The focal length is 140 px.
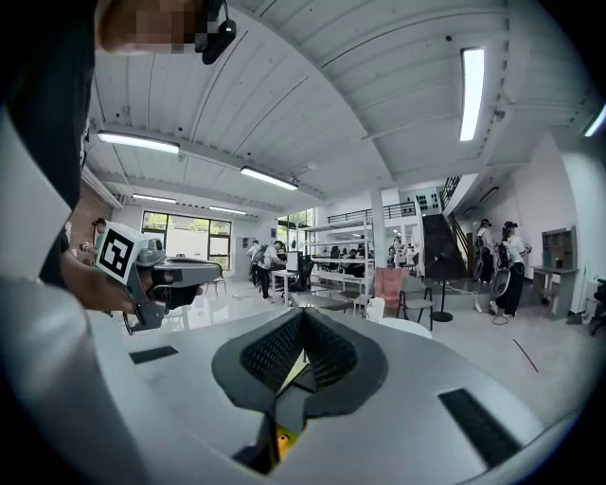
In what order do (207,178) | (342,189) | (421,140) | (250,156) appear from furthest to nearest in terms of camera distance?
(342,189) → (207,178) → (250,156) → (421,140)

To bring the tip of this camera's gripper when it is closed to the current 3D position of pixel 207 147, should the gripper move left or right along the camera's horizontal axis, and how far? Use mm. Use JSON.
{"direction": "left", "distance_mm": 1588}

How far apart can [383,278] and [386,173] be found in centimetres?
211.3

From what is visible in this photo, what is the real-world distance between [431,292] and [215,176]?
15.465ft

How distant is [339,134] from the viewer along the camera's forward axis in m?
1.809

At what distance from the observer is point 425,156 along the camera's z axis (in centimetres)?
197.3

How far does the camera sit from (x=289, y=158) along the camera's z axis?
246.0 centimetres

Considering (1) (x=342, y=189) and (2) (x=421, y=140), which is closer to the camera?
(2) (x=421, y=140)

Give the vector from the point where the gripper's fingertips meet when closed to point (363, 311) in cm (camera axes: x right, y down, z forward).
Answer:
(116.7, 137.1, 242.3)

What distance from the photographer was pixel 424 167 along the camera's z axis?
2.294m

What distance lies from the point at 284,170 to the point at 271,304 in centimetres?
305.1

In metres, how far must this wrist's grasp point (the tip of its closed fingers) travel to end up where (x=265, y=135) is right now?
2.425

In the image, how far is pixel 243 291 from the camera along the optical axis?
13.661 feet

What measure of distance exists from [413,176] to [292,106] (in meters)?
2.746

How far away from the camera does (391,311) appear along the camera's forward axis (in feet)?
7.636

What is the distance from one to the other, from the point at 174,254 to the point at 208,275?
6201 mm

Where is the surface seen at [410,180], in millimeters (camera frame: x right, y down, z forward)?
(2294, -1255, 2560)

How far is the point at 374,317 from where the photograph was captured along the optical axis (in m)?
0.845

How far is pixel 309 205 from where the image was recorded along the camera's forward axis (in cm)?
460.5

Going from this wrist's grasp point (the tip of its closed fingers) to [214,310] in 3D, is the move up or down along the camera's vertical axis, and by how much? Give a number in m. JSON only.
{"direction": "down", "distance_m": 1.572}

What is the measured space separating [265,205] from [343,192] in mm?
2658

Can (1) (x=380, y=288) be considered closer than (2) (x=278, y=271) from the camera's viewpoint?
Yes

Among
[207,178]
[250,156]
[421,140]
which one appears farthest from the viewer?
[207,178]

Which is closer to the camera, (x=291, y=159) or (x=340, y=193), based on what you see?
(x=291, y=159)

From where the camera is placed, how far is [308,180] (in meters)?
3.309

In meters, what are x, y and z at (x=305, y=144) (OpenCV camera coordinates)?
(0.023, -1.518, 2.075)

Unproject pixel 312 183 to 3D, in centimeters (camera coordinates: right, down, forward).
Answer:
(22.4, -138.4, 345.1)
